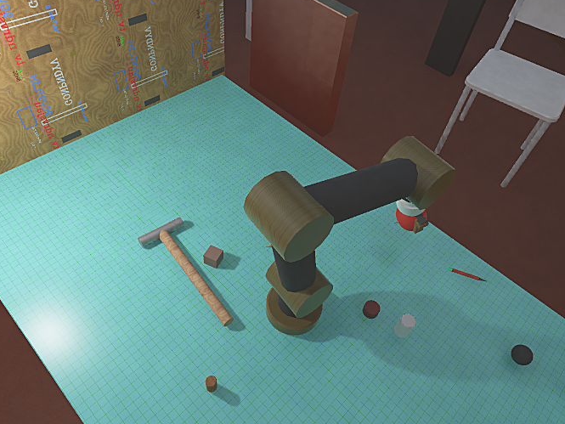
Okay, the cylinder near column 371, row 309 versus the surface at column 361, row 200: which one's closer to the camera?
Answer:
surface at column 361, row 200
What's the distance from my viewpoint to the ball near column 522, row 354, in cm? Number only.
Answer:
90.5
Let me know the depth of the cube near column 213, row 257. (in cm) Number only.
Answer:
100.1
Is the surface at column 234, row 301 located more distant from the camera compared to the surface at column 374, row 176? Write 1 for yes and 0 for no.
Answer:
1
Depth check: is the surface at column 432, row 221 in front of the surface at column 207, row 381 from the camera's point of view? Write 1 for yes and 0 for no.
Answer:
0
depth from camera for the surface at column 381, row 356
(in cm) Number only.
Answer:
91.9
